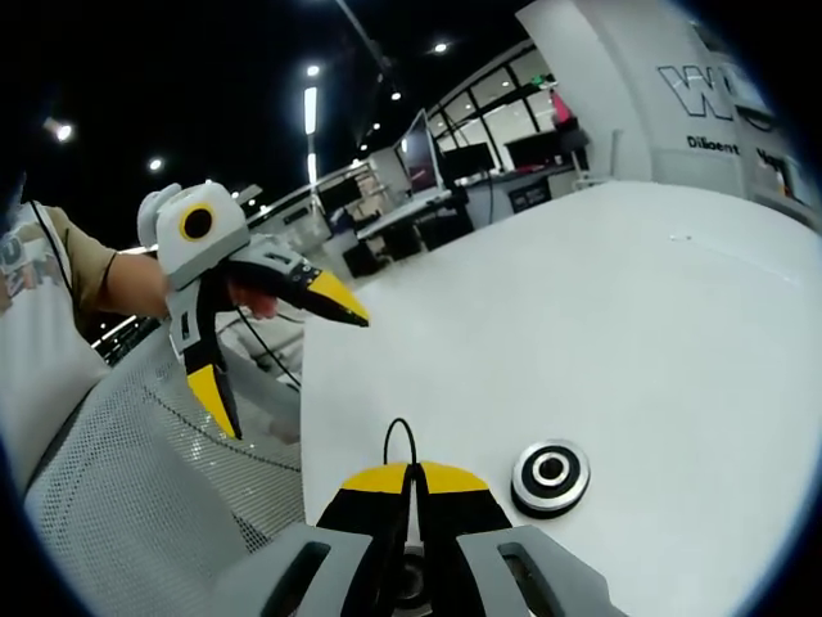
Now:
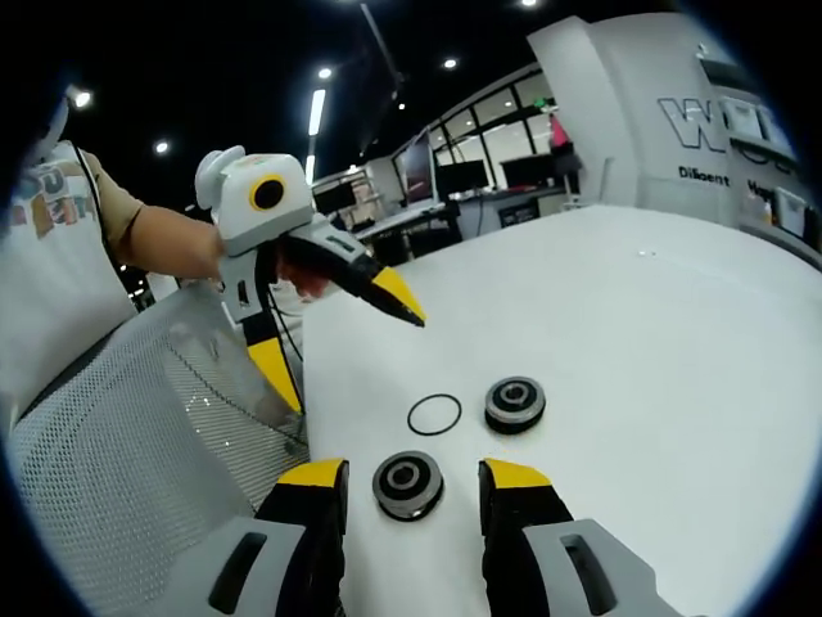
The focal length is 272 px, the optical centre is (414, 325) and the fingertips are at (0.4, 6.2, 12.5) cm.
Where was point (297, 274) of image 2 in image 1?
[249, 297]
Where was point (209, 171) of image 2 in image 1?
[147, 211]
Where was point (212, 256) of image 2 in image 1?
[163, 292]
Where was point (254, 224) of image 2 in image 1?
[192, 255]
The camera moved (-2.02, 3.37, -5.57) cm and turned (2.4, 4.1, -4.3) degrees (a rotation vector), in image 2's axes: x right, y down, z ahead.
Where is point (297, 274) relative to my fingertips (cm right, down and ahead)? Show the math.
Same point in image 1: (249, 297)
Lens distortion: too large to triangulate
Estimated depth ≈ 21.8 cm
Right of the camera ≈ -10.2 cm
Down from the camera ≈ -4.5 cm
Offset = (right, down, depth) - fingertips = (-10.2, -4.5, 21.8) - (0.4, 6.2, 12.5) = (-10.6, -10.7, 9.3) cm
Would closing now pinch that exact spot? no
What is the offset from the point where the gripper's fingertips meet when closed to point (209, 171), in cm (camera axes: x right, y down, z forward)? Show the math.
Same point in image 1: (147, 211)
Lens distortion: too large to triangulate
Estimated depth ≈ 13.7 cm
Right of the camera ≈ -15.5 cm
Down from the camera ≈ -11.7 cm
Offset = (right, down, depth) - fingertips = (-15.5, -11.7, 13.7) - (0.4, 6.2, 12.5) = (-15.9, -17.9, 1.2) cm
Would closing now pinch that exact spot? no
